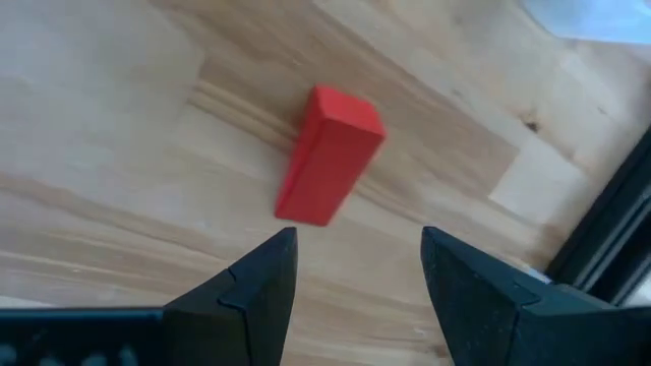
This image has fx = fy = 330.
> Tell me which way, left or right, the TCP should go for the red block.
Left.
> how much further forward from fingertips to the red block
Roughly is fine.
4 centimetres.
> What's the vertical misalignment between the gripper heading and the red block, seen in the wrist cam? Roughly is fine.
Up by 2 centimetres.
